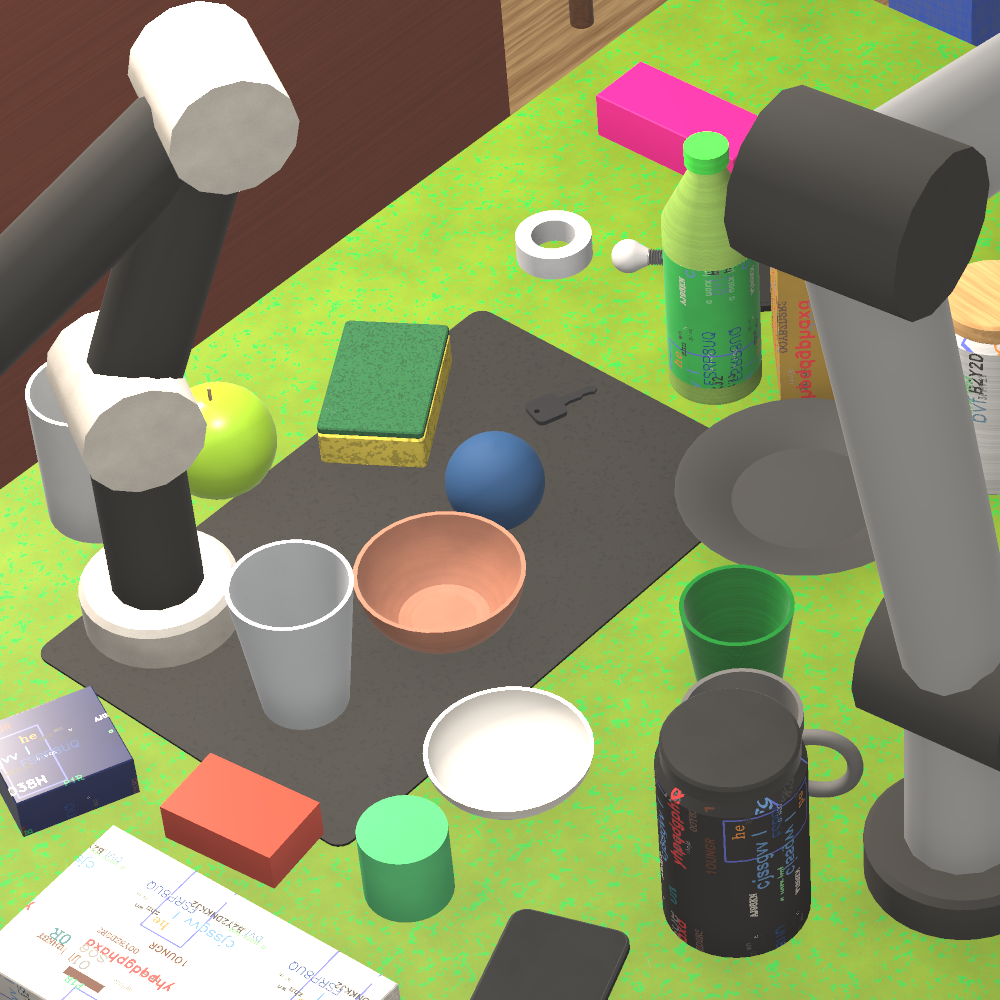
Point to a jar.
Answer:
(733, 823)

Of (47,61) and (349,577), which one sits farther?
(47,61)

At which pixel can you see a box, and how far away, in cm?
(62,761), 245.4 cm

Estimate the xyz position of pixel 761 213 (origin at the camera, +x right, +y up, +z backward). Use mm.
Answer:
(126, 138, -1892)

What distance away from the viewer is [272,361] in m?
2.77

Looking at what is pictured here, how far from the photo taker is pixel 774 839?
2271 mm

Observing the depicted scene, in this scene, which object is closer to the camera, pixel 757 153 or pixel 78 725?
pixel 757 153

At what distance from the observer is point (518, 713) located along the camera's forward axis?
2.48m

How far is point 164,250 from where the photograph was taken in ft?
7.73

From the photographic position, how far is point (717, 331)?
265.6 cm

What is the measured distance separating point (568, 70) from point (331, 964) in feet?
7.58

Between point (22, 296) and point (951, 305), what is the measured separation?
23.78 inches

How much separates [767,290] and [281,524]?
1.301 ft

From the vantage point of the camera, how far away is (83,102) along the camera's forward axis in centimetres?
303.1

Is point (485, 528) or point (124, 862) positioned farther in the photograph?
point (485, 528)

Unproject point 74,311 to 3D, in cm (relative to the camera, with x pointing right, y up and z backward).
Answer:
(-33.9, 15.0, -313.1)

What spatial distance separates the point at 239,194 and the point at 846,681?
0.92 m

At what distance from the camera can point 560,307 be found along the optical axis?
278.9cm

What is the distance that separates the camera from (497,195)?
2.89 meters
